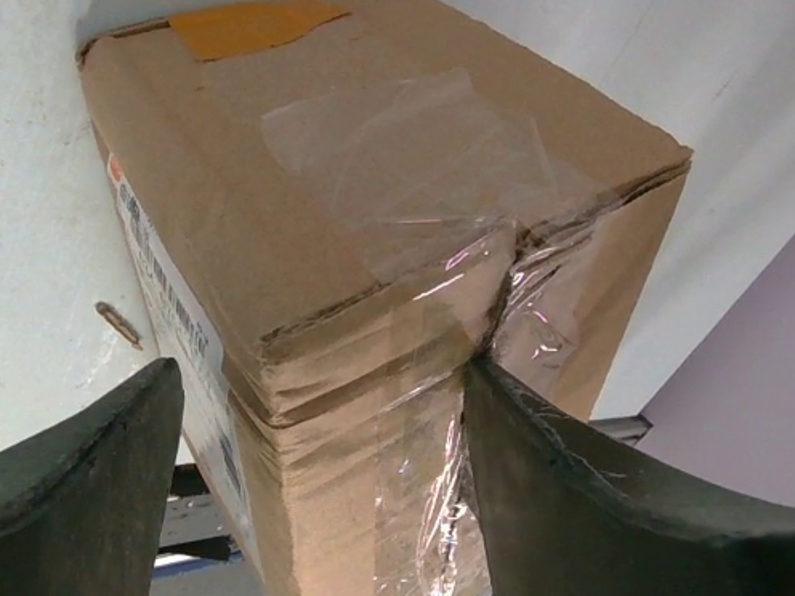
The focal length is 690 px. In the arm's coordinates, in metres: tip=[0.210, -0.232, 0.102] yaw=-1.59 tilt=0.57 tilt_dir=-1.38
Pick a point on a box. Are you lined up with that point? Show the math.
Box: pixel (395, 194)
Where the gripper would land: (320, 373)
Error right in the image ~ 0.017 m
Error up in the image ~ 0.040 m
Image right, in the arm's axes = (cos(yaw), sin(yaw)) = (cos(-1.59), sin(-1.59)) = (-0.019, -1.000)
Image up, in the arm's axes = (-sin(yaw), cos(yaw)) = (1.000, -0.019)
Move = error right * image right + error up * image up = 0.017 * (-0.019, -1.000) + 0.040 * (1.000, -0.019) = (0.040, -0.018) m
Target = tip + move = (0.210, -0.232) + (0.040, -0.018) = (0.250, -0.250) m
Distance to move = sqrt(0.040**2 + (-0.018)**2) = 0.044 m
Lined up (within 0.02 m)? 0.044 >= 0.02, so no
